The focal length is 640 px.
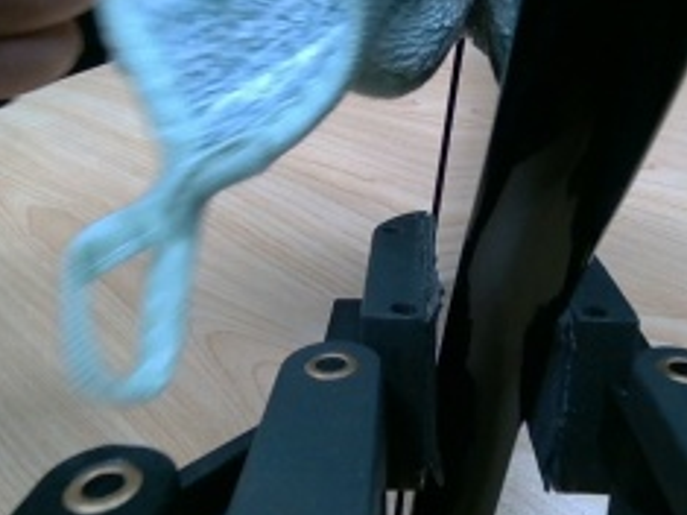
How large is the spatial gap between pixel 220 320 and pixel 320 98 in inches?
7.11

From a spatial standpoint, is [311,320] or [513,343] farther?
[311,320]

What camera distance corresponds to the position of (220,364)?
0.255m

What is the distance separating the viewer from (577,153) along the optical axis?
59 millimetres

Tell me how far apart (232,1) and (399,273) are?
2.51 inches

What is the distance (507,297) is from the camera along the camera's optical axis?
0.238 ft

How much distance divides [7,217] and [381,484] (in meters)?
0.366

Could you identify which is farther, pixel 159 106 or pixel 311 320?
pixel 311 320

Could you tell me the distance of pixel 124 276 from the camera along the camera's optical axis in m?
0.313

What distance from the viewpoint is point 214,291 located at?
293 millimetres

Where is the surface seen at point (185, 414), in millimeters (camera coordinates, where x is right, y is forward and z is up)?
(-56, 238, -56)

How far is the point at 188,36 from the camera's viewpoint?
119 millimetres

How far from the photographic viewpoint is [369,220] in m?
0.322

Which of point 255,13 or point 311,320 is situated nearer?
point 255,13

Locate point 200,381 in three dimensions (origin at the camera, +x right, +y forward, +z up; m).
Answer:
(-0.053, 0.249, -0.047)

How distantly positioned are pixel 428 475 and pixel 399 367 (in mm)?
20

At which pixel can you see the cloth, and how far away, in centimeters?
[270,30], 11.6 centimeters

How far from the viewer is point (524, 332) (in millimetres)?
75
